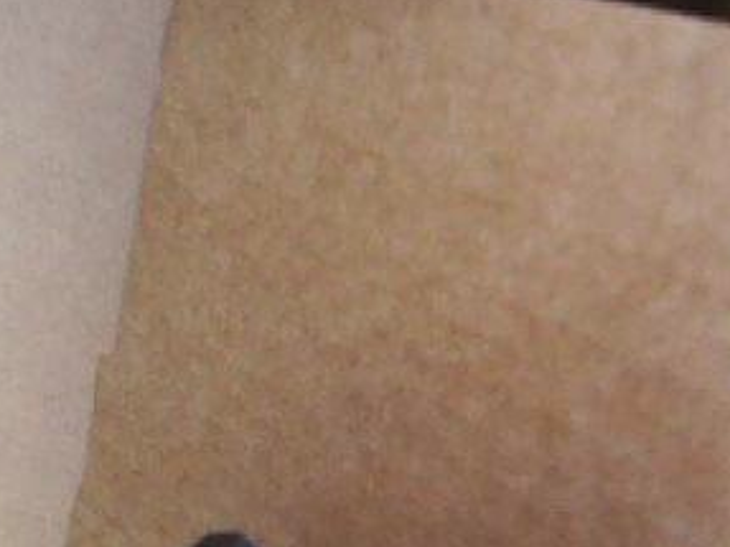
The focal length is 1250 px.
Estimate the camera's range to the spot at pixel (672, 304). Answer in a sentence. Measured from the camera, the spot at pixel (672, 304) is 4.3 in away.
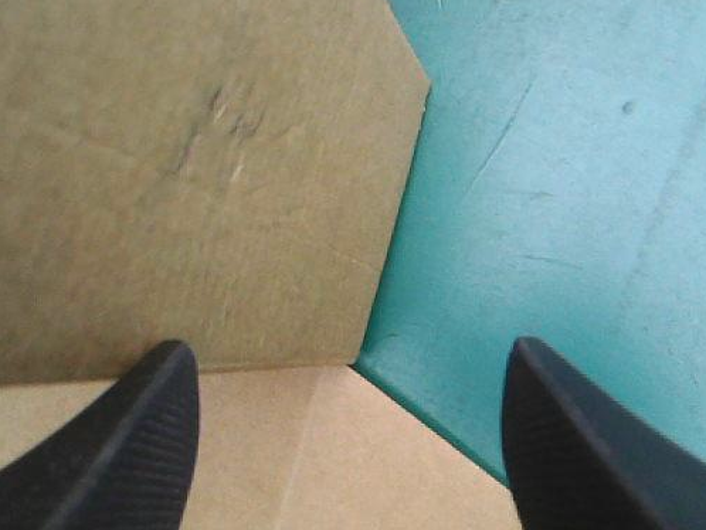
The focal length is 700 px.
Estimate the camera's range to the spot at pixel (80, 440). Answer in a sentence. Measured from the camera, the spot at pixel (80, 440) is 3.4 in away.
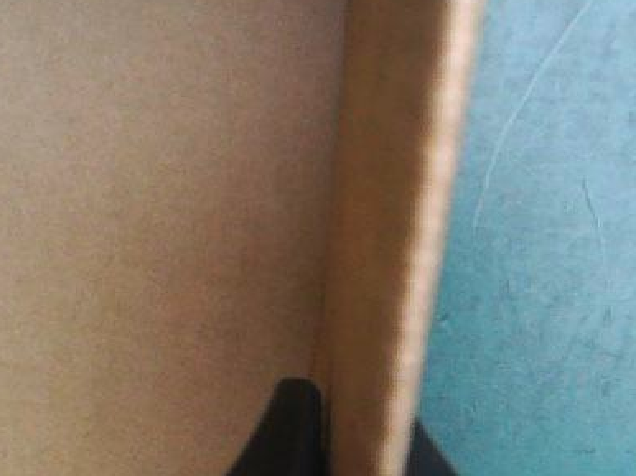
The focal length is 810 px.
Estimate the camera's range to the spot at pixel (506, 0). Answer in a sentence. Measured from the camera, the spot at pixel (506, 0) is 7.9 in away.
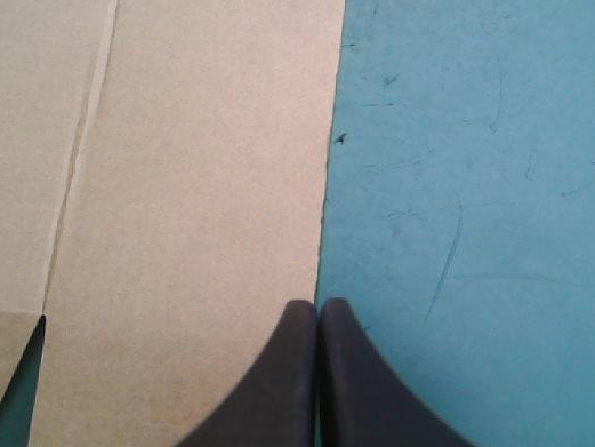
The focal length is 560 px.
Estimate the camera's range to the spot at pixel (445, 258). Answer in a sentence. Measured from the camera, the spot at pixel (445, 258) is 8.5 in away.
